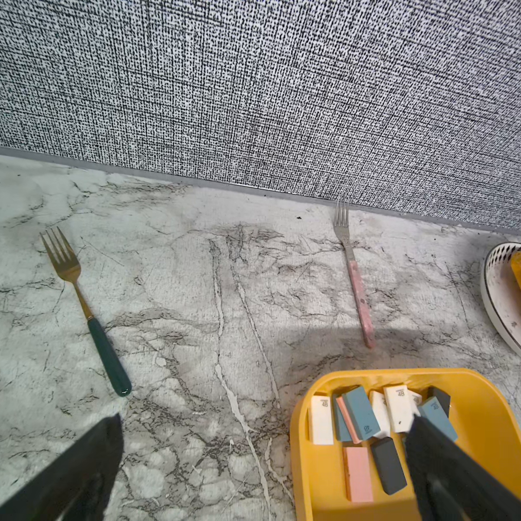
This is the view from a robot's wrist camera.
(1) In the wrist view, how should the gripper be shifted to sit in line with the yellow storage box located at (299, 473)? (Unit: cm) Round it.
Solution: right 4 / down 18
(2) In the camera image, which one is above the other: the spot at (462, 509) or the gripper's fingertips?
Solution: the gripper's fingertips
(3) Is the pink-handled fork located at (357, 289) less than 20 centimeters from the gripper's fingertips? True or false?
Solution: false
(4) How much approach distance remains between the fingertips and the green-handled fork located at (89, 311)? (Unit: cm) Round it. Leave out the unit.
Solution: 19
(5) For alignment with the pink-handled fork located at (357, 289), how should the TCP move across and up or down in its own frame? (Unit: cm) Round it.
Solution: right 14 / down 12
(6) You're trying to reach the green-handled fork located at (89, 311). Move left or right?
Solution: left
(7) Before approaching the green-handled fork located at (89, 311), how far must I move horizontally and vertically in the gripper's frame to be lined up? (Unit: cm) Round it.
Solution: left 18 / down 9
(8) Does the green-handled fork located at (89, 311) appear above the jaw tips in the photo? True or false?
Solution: true
